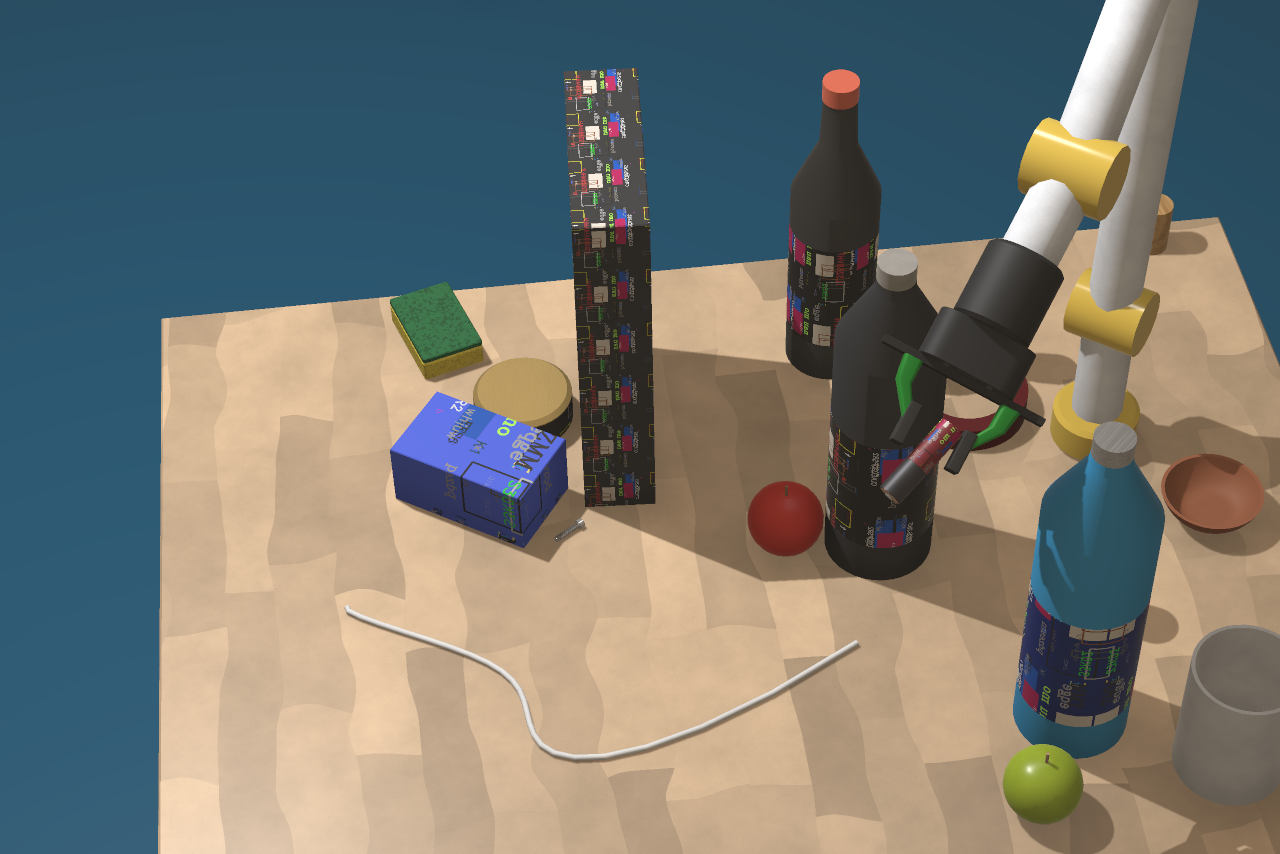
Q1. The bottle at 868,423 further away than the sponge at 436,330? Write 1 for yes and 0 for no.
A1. 0

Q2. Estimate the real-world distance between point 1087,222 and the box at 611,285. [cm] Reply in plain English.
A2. Somewhere around 146cm.

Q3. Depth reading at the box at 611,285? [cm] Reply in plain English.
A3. Close to 200cm.

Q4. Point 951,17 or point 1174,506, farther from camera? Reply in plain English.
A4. Point 951,17 is the more distant one.

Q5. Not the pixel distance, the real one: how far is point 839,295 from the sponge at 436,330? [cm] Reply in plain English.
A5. It comes to 36cm.

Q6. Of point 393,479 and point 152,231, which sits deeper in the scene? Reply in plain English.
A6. I think point 152,231.

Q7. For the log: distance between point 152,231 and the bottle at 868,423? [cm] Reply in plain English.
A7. Somewhere around 159cm.

